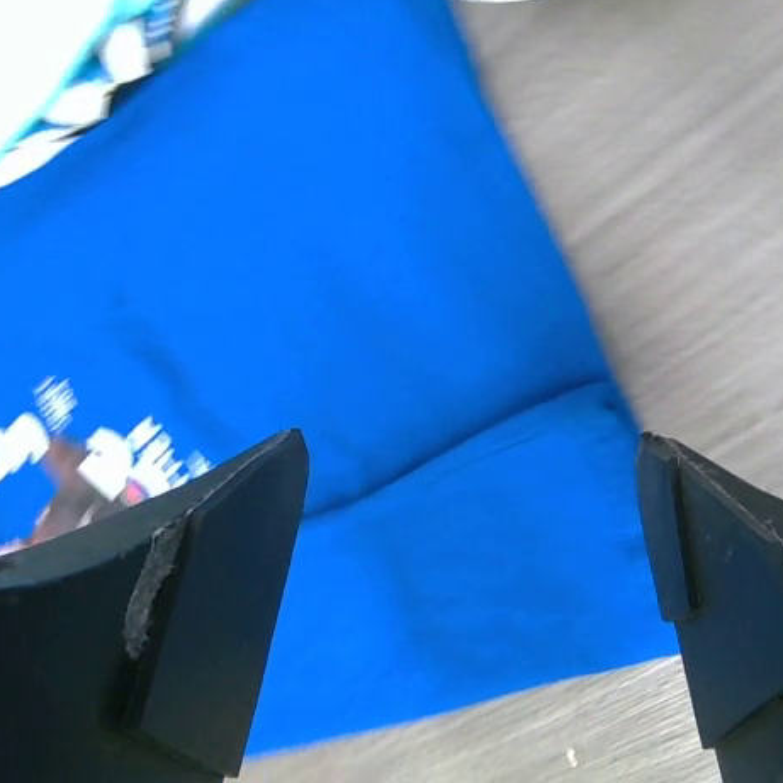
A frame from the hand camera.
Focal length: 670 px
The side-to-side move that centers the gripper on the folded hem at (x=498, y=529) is 9 mm right.
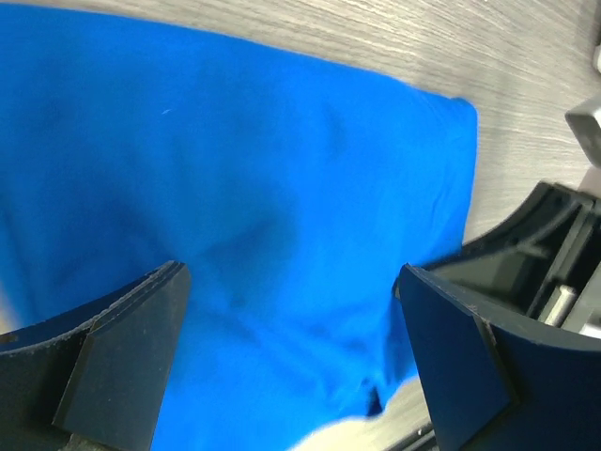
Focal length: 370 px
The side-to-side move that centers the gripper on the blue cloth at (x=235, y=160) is 24 mm left.
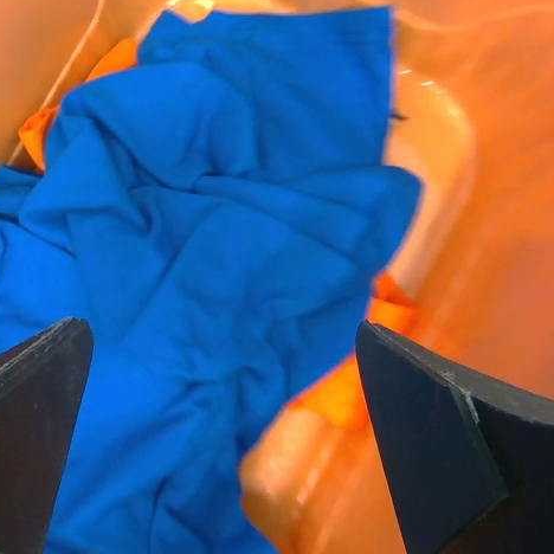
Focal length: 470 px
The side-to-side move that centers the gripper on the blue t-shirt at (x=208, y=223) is 8 mm left.
